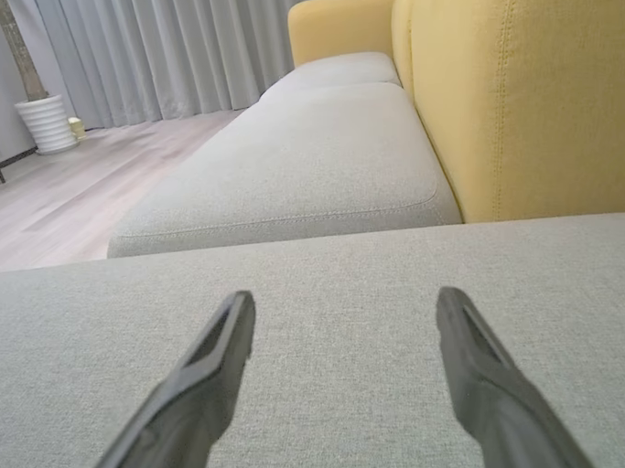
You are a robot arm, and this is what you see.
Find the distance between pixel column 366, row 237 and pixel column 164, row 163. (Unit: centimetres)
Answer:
They're about 230.1 cm apart.
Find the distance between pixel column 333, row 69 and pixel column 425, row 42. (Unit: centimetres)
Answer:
They're about 106.1 cm apart.
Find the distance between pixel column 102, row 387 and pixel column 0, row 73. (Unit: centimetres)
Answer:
They're about 384.2 cm apart.
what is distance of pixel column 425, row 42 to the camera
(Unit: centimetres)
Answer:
Approximately 112.0 cm.
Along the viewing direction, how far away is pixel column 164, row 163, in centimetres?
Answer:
Somewhere near 257.6 cm.
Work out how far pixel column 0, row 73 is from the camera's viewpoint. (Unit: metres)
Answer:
Depth: 3.320 m.
